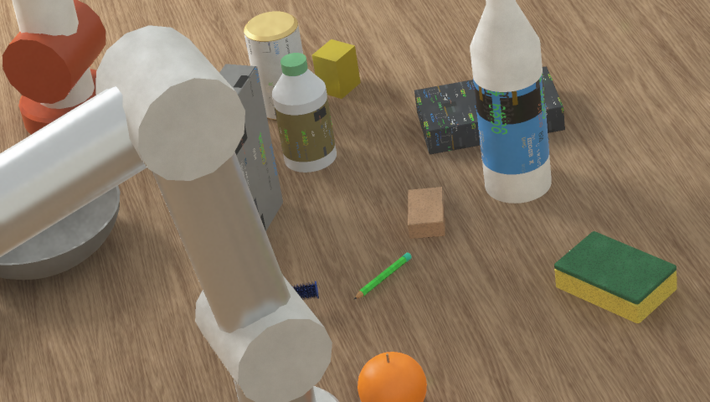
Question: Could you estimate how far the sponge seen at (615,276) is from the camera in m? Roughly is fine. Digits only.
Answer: 1.9

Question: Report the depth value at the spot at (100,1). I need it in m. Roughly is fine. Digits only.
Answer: 2.6

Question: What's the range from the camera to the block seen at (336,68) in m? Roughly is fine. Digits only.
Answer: 2.2

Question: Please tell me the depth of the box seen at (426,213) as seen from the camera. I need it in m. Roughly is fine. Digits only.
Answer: 2.0

